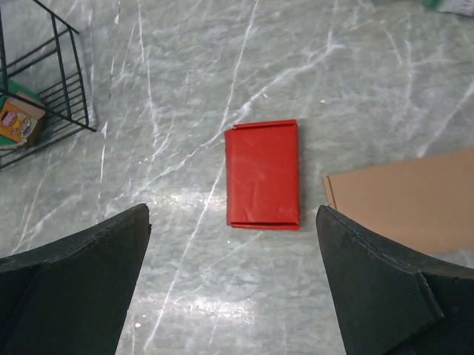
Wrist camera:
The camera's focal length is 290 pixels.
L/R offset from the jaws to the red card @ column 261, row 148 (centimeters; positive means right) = 3
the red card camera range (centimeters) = 36
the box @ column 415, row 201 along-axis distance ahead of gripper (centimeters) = 8
